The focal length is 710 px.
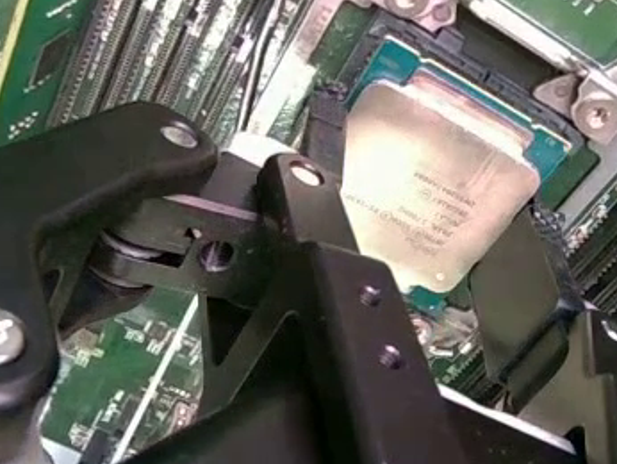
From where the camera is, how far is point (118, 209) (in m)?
0.093

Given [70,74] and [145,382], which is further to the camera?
[145,382]

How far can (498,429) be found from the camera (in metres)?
0.087

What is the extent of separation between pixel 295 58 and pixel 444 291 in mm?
64

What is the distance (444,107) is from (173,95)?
0.193ft

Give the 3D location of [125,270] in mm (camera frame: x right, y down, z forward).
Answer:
(-25, 5, 102)

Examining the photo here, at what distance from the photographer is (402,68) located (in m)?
0.140

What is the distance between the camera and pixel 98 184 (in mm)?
89

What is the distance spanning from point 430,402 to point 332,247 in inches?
1.01

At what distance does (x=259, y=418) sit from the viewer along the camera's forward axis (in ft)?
0.236

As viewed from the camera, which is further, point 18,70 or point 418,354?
point 18,70

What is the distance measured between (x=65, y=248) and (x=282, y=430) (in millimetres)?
35

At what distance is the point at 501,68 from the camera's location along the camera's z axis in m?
0.144

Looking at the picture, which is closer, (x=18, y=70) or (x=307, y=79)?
(x=18, y=70)

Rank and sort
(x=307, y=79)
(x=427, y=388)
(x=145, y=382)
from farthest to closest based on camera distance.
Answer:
(x=145, y=382) > (x=307, y=79) > (x=427, y=388)

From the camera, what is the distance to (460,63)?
143mm

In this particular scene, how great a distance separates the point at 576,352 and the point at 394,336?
47 millimetres

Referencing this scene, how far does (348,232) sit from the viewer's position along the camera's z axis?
102mm

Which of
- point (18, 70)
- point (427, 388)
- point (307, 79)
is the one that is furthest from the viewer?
point (307, 79)

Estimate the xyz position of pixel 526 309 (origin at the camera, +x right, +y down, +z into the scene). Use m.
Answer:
(0.042, 0.015, 0.132)

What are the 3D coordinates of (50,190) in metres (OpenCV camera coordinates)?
(-0.030, -0.005, 0.085)

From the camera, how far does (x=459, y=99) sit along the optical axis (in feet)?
0.467

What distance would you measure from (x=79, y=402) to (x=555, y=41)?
0.169 meters
